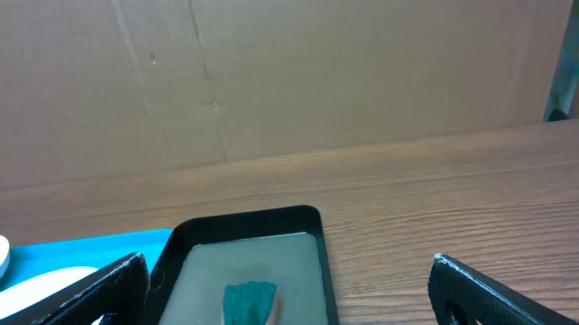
the black tray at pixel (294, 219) fingertip range (mm): 287
gripper line to the sponge, vertical (wrist cam) (mm; count down as positive): 155
the sponge lateral position vs fingertips (mm; use signs: + is right): -33
forward gap from fingertips along the gripper's pointing direction to the sponge (mm): 120
